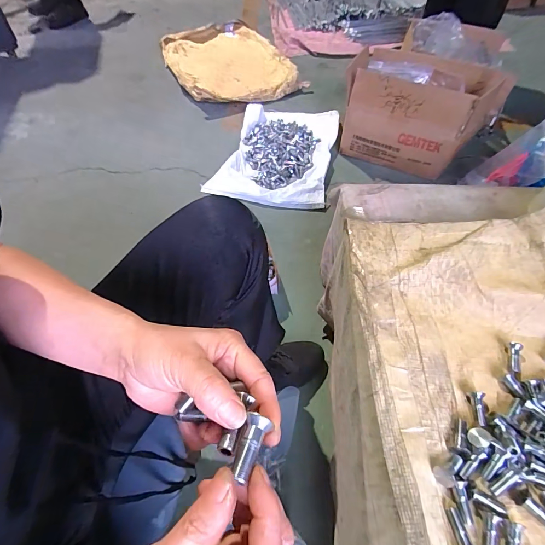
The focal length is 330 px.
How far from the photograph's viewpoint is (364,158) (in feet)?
3.695

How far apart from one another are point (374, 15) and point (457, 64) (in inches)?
48.26

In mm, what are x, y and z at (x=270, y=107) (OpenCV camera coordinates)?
(-11, -713, 1409)

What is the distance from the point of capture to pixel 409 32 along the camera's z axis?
1.229m

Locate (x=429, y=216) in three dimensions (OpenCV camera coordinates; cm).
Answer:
(26.7, -9.6, 55.5)

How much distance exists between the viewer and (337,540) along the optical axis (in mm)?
491

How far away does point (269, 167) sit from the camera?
1094mm

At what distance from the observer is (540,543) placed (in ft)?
0.992

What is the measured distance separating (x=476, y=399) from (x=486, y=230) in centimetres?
23.8

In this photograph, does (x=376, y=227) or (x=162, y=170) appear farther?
(x=162, y=170)

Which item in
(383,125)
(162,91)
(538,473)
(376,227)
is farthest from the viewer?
(162,91)

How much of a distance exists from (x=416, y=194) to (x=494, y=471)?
1.394ft

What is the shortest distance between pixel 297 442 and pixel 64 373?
495 mm

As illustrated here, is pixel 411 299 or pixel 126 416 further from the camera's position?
pixel 411 299

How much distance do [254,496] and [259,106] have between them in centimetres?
139.6

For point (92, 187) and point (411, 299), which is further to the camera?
point (92, 187)

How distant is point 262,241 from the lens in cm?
42.5

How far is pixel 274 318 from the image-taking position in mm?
564

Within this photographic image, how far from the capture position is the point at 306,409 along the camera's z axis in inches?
26.17

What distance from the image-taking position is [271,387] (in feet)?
0.710

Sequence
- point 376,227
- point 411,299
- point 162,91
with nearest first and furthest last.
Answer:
1. point 411,299
2. point 376,227
3. point 162,91

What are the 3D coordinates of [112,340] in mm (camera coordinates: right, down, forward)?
(-114, 49, 233)

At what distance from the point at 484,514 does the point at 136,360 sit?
35.5 cm
